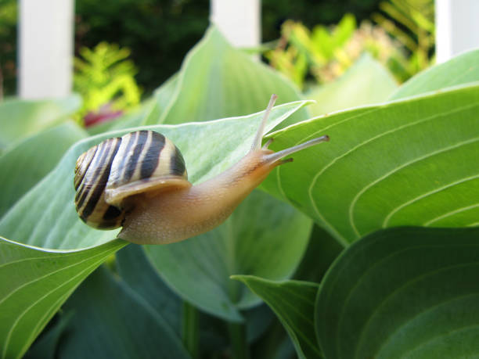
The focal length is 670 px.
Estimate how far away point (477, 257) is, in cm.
11.0
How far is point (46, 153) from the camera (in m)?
0.168
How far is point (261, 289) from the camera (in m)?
0.115
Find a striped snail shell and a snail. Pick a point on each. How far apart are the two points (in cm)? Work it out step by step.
Striped snail shell: pixel (124, 175), depth: about 11.7 cm
Snail: pixel (163, 186), depth: about 11.9 cm
Offset in the image plane: about 0.7 cm
Depth offset = 11.9 - 11.7 = 0.2 cm
Straight-line distance = sqrt(offset in the image plane^2 + depth offset^2) = sqrt(0.7^2 + 0.2^2) = 0.7 cm
